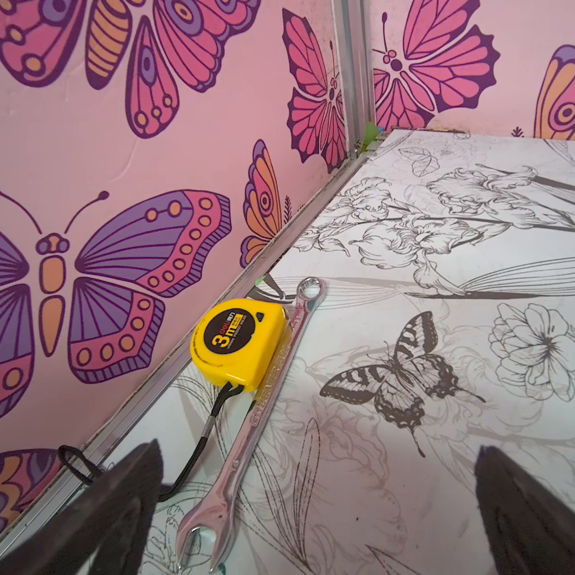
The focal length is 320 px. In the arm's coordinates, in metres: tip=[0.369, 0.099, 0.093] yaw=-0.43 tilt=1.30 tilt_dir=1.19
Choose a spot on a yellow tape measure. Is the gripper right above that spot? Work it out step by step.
Yellow tape measure: pixel (239, 343)
Where the gripper would land: (345, 537)
Offset right in the picture ≈ -0.058 m
Offset up in the picture ≈ 0.093 m
Picture right, in the arm's axes = (cos(yaw), sin(yaw)) = (cos(-0.43), sin(-0.43)) = (0.909, -0.417)
Picture up, in the arm's axes = (-sin(yaw), cos(yaw)) = (0.417, 0.909)
Move = offset right × picture right + offset up × picture up = -0.058 × (0.909, -0.417) + 0.093 × (0.417, 0.909) = (-0.014, 0.109) m
Target = tip + move = (0.369, 0.099) + (-0.014, 0.109) = (0.355, 0.208) m
Length of the move = √((-0.014)² + 0.109²) = 0.110 m
Lined up (within 0.02 m)? 0.110 ≥ 0.02, so no
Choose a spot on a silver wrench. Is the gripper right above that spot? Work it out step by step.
Silver wrench: pixel (253, 428)
Where the gripper would land: (345, 537)
Offset right in the picture ≈ -0.050 m
Offset up in the picture ≈ 0.052 m
Picture right, in the arm's axes = (cos(yaw), sin(yaw)) = (cos(-0.43), sin(-0.43)) = (0.909, -0.417)
Picture up, in the arm's axes = (-sin(yaw), cos(yaw)) = (0.417, 0.909)
Move = offset right × picture right + offset up × picture up = -0.050 × (0.909, -0.417) + 0.052 × (0.417, 0.909) = (-0.024, 0.068) m
Target = tip + move = (0.369, 0.099) + (-0.024, 0.068) = (0.345, 0.167) m
Length of the move = √((-0.024)² + 0.068²) = 0.072 m
Lined up (within 0.02 m)? 0.072 ≥ 0.02, so no
